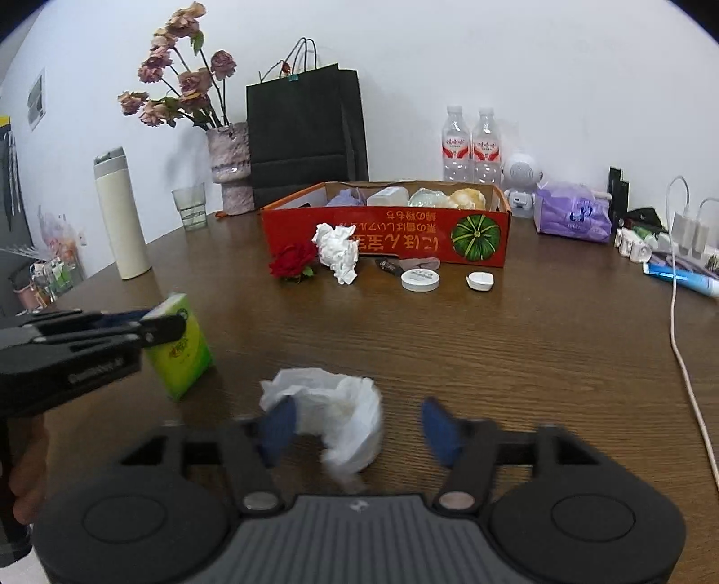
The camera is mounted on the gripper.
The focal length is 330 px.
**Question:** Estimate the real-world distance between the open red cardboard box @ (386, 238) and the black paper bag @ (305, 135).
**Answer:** 39 cm

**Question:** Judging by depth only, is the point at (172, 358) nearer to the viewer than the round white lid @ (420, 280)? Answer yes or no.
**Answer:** yes

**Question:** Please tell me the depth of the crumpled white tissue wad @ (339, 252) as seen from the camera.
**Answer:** 36 cm

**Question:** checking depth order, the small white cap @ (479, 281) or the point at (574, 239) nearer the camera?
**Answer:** the small white cap @ (479, 281)

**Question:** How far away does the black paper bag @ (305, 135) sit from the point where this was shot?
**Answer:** 61 cm

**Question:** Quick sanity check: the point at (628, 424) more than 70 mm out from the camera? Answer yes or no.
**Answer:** yes

